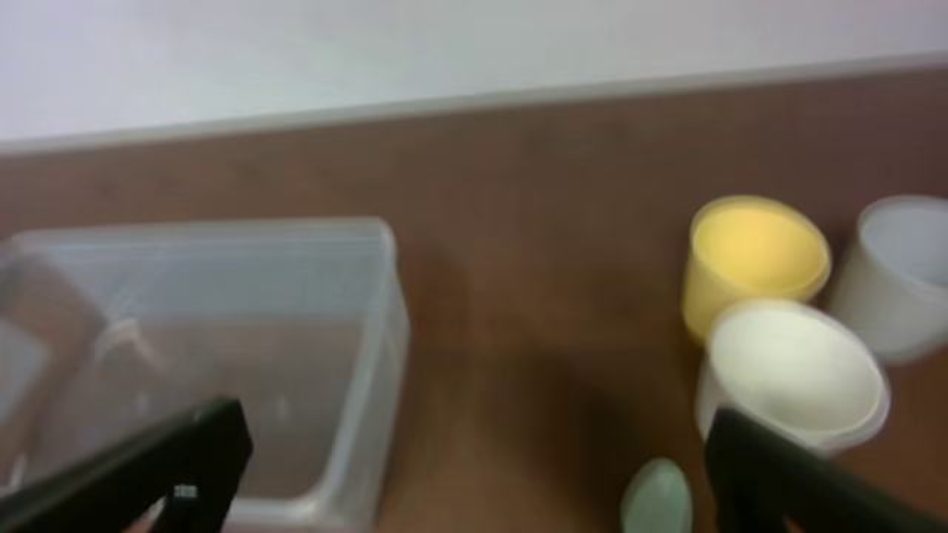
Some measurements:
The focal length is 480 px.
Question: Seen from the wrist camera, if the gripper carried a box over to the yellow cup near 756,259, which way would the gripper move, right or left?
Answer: right

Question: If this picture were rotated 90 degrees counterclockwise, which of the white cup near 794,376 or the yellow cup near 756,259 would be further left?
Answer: the yellow cup

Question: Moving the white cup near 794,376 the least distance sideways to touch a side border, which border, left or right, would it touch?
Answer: right

